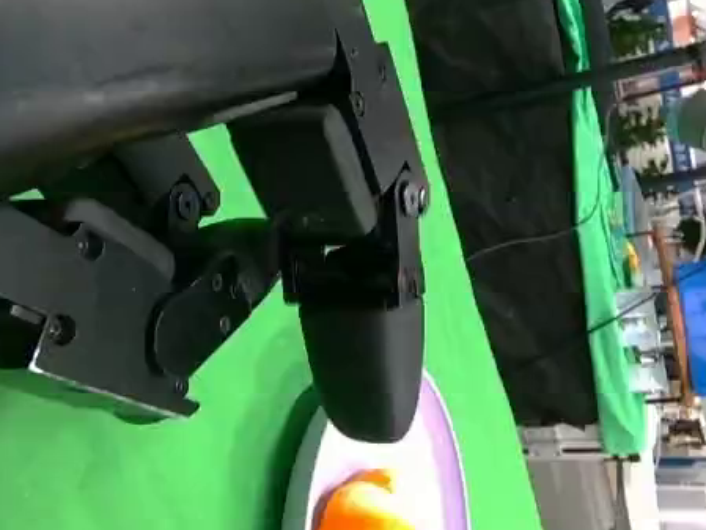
what depth is the plate near (x=450, y=463) at
Give it in cm. Number only.
40.4
What distance separates the plate near (x=450, y=463) from the point at (x=447, y=18)? Give it in cm. Number only.
73.0
How far off is the point at (x=29, y=469) from the point at (x=452, y=247)? Give it in cm. Number only.
44.1
between the point at (x=551, y=434) and the point at (x=447, y=18) which is further from camera
point at (x=551, y=434)
which one is more distant the point at (x=604, y=387) or the point at (x=466, y=353)
point at (x=604, y=387)
What distance separates the point at (x=29, y=469) from the camera? Give it in cm. Number only.
17.0
Tell me if the point at (x=452, y=247) is nearer to the camera than 100 centimeters.
Yes.
